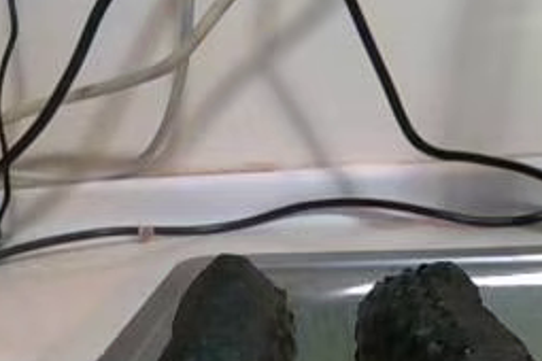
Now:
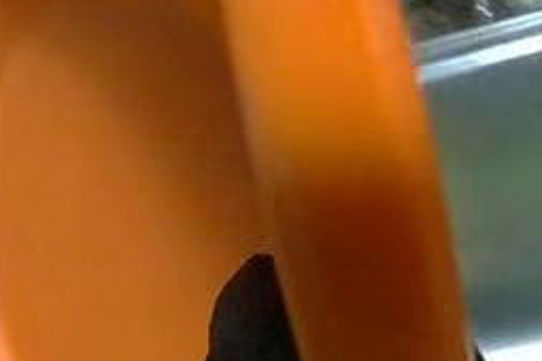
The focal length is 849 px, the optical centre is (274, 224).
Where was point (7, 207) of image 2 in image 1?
hidden
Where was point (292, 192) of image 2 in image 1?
moved
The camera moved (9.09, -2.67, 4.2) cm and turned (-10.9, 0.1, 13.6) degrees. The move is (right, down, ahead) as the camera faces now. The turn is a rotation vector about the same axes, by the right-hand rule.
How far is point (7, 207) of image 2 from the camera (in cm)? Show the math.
Match in image 1: hidden, so can't triangulate
Estimated depth ≈ 17.0 cm
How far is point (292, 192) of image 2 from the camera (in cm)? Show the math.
Match in image 1: it moved, so can't triangulate
Estimated depth ≈ 6.1 cm
